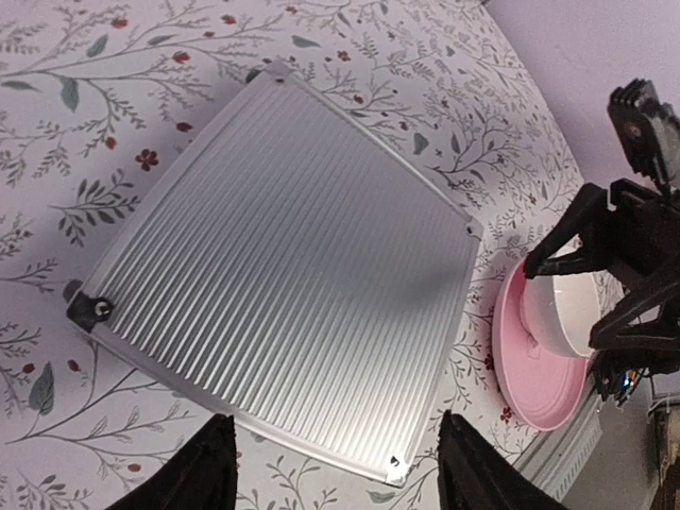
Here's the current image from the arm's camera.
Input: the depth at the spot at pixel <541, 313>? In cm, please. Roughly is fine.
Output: ~31 cm
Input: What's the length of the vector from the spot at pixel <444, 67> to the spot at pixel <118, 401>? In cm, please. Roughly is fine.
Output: ~51 cm
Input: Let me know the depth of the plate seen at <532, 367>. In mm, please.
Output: ~350 mm
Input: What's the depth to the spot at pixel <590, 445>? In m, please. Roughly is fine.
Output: ~0.39 m
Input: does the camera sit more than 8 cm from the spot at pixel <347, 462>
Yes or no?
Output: yes
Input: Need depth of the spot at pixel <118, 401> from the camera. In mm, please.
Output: ~177 mm
